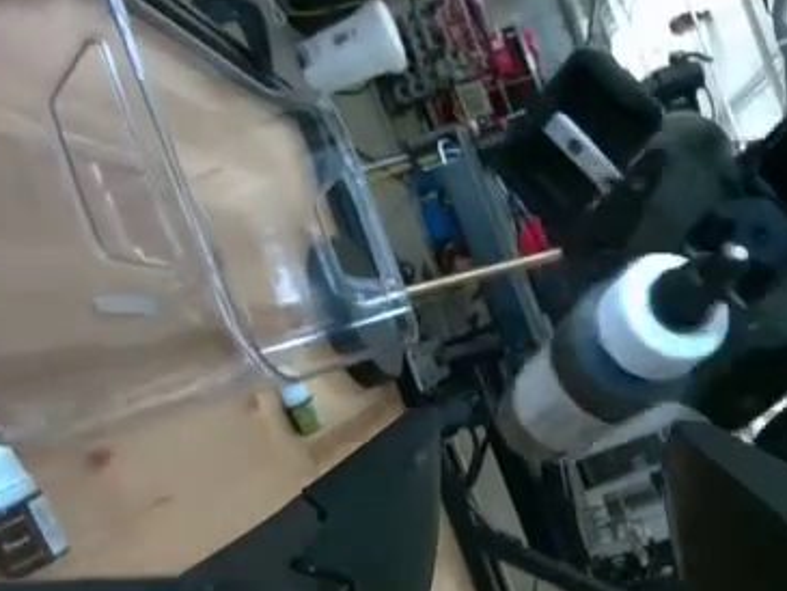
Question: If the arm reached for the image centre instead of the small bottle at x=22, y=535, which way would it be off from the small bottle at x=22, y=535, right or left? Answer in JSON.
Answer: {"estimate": "right"}

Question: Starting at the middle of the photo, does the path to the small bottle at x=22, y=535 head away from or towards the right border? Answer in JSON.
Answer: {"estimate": "away from"}

